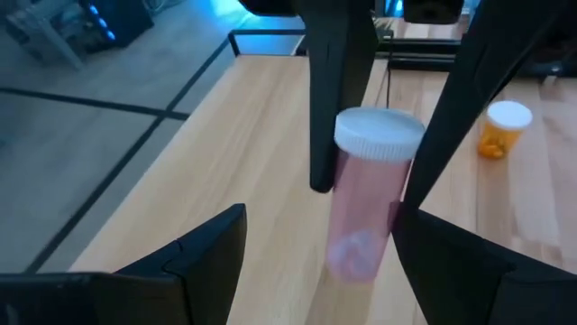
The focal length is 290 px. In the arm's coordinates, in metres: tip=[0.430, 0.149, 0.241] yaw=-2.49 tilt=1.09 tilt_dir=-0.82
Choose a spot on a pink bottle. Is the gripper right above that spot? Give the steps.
Pink bottle: pixel (380, 134)
Going straight down, the gripper lands at: (318, 216)
Error right in the image ≈ 0.023 m
Error up in the image ≈ 0.002 m
Image right, in the arm's axes = (cos(yaw), sin(yaw)) = (cos(-2.49), sin(-2.49)) = (-0.795, -0.606)
Image up, in the arm's axes = (-sin(yaw), cos(yaw)) = (0.606, -0.795)
Move = error right · image right + error up · image up = 0.023 · (-0.795, -0.606) + 0.002 · (0.606, -0.795) = (-0.017, -0.016) m
Target = tip + move = (0.430, 0.149) + (-0.017, -0.016) = (0.413, 0.133) m
Length of the move = √((-0.017)² + (-0.016)²) = 0.023 m
Lined up (within 0.02 m)? 0.023 ≥ 0.02, so no
